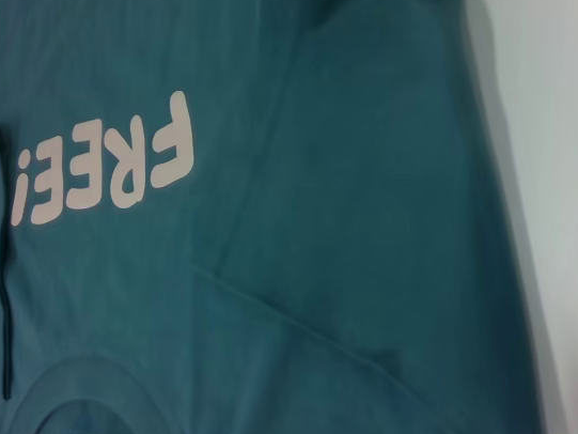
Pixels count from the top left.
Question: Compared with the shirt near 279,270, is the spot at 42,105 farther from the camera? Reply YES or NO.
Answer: YES

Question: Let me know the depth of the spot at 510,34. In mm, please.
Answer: 234 mm

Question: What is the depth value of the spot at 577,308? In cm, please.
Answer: 21.0 cm

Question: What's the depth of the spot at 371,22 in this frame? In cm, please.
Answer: 26.9 cm

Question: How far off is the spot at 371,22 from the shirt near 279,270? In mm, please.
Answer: 113 mm

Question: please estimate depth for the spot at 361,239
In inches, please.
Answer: 10.3 in

